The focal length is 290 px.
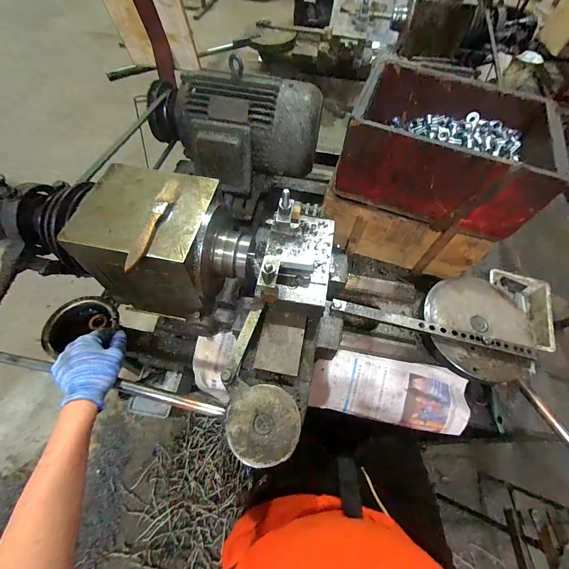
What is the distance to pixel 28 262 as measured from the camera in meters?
0.443

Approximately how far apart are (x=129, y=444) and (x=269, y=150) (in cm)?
120.6

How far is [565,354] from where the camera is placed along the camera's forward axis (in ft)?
4.335

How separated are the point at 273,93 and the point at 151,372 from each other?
2.079 feet

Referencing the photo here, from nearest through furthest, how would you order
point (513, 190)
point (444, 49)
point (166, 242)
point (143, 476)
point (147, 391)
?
1. point (166, 242)
2. point (147, 391)
3. point (513, 190)
4. point (444, 49)
5. point (143, 476)

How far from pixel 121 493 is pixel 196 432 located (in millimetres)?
329

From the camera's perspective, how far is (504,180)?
1.524 feet

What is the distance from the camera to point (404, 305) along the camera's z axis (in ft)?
1.849

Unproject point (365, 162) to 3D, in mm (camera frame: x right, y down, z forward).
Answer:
(146, -220, 526)

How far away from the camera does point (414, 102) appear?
627 mm

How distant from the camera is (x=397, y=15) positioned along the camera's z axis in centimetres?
95.4

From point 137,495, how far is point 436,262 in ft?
4.245

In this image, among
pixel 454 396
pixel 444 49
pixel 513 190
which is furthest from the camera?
pixel 444 49

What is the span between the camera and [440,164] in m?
0.484

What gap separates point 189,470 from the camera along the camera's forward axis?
1062mm

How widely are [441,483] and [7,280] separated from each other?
57.49 inches

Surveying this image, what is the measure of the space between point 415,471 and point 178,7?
1116 millimetres

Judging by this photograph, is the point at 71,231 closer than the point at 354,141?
Yes

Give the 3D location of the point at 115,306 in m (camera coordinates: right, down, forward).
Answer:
(-0.352, 0.046, 0.605)

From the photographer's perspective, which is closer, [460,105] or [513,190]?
[513,190]

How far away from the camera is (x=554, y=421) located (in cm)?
44.3

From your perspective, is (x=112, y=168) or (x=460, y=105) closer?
(x=112, y=168)

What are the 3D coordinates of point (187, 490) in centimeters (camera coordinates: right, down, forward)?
(-35.1, 74.6, 105.0)
